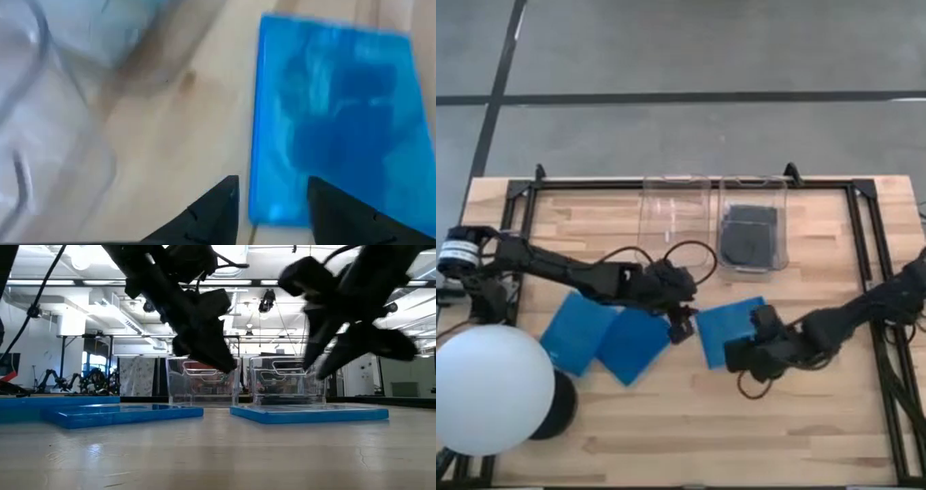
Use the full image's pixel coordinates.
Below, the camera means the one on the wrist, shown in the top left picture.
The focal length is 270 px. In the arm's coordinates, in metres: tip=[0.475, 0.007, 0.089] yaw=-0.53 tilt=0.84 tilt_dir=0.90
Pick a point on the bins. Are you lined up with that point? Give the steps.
Bins: pixel (39, 88)
Going straight down, the gripper lands at: (248, 222)
Gap right in the picture ≈ -0.160 m
Gap up in the picture ≈ 0.094 m
Picture right, in the arm's axes = (cos(yaw), sin(yaw)) = (cos(-0.53), sin(-0.53)) = (0.863, -0.506)
Picture up, in the arm's axes = (-sin(yaw), cos(yaw)) = (0.506, 0.863)
Move = gap right × picture right + gap up × picture up = -0.160 × (0.863, -0.506) + 0.094 × (0.506, 0.863) = (-0.091, 0.162) m
New position = tip + move = (0.475, 0.007) + (-0.091, 0.162) = (0.384, 0.169) m
Length of the move = √((-0.091)² + 0.162²) = 0.186 m
Lined up (within 0.02 m)? 0.186 ≥ 0.02, so no
